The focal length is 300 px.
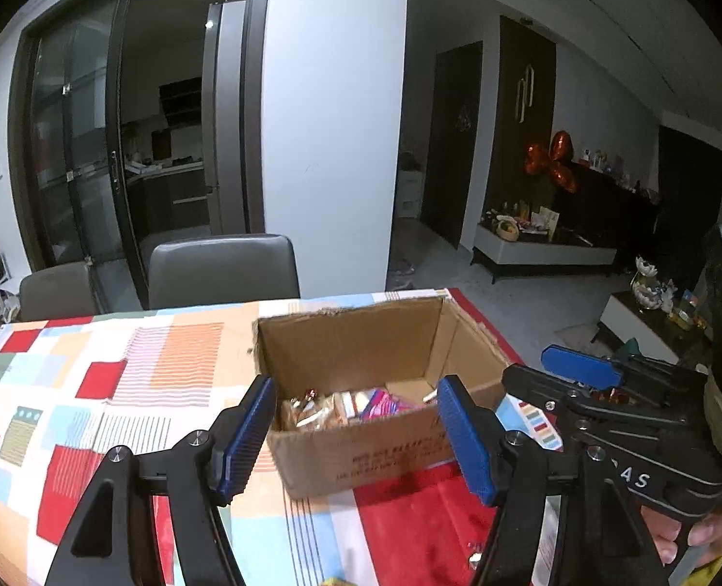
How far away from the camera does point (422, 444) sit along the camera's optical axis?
0.845 ft

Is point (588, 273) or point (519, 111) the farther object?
point (588, 273)

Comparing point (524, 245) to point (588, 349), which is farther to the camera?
point (524, 245)

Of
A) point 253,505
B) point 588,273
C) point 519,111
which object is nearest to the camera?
point 253,505

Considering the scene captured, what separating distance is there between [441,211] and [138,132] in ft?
12.325

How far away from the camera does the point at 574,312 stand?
1.974 m

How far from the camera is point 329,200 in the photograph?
128.3cm

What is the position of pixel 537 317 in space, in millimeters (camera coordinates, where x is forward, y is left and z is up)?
(1877, -1270, -170)

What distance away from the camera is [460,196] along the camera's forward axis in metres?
2.673

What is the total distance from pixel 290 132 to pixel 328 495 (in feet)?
4.026

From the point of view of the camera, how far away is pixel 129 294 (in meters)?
1.377

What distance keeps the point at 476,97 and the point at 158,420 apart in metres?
2.944

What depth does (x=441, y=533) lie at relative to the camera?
0.235m

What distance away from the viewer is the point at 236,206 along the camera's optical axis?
1312 millimetres

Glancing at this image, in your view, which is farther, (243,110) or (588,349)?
(588,349)

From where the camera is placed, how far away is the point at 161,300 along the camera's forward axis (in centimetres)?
58.9

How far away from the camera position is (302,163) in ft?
3.819

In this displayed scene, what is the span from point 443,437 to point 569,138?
115.41 inches

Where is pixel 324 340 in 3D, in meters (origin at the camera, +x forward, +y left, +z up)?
(0.338, 0.042, -0.054)

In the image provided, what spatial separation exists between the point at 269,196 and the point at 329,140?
1.167ft

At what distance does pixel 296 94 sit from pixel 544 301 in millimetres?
2224

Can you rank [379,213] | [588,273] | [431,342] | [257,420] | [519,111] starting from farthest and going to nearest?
1. [588,273]
2. [519,111]
3. [379,213]
4. [431,342]
5. [257,420]

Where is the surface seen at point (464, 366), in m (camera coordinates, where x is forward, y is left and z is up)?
(0.338, -0.126, -0.088)
